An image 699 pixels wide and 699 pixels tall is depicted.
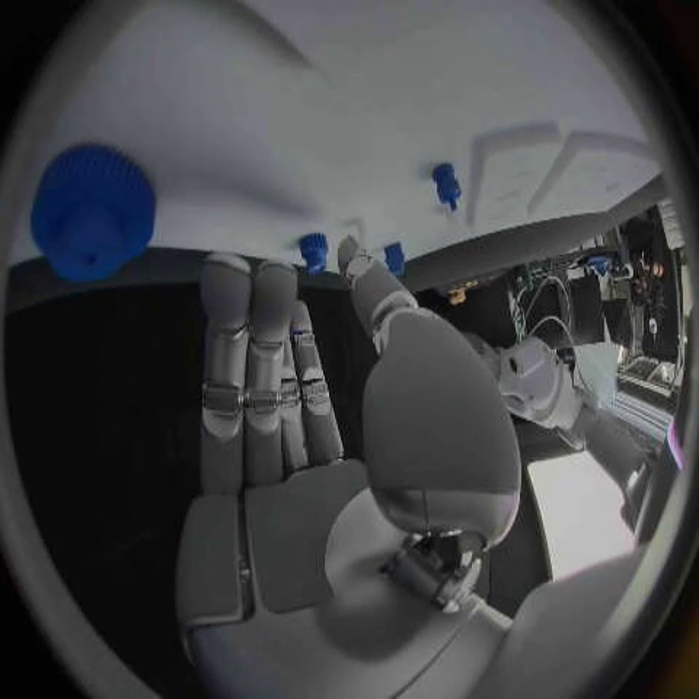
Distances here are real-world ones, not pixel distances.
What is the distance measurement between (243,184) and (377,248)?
5.84 inches

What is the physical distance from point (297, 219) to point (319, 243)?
0.089ft

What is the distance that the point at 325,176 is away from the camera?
0.278ft

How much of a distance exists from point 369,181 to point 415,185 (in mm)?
32

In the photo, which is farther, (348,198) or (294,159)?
(348,198)

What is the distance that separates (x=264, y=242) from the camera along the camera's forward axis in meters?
0.131

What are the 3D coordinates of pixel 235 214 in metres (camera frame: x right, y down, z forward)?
(-0.061, -0.061, 0.091)

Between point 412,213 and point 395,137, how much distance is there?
0.254 feet

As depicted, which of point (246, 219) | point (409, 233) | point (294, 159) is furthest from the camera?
point (409, 233)

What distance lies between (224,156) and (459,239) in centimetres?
24.6

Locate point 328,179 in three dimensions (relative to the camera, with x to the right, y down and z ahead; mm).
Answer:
(-8, -70, 88)

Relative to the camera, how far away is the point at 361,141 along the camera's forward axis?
67mm

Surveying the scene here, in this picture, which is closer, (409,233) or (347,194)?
(347,194)

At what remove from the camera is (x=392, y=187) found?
101 millimetres

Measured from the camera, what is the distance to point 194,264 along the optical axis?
12.5cm

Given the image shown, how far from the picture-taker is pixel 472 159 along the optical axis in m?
0.076

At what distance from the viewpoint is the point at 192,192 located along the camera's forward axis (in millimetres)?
64

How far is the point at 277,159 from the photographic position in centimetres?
6.6

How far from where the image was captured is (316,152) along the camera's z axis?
0.224ft

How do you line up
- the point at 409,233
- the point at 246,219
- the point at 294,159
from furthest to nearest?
the point at 409,233 > the point at 246,219 > the point at 294,159

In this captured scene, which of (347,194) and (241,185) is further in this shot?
(347,194)

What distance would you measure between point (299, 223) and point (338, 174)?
0.046 m

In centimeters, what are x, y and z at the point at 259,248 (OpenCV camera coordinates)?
(-6.5, -6.3, 13.7)
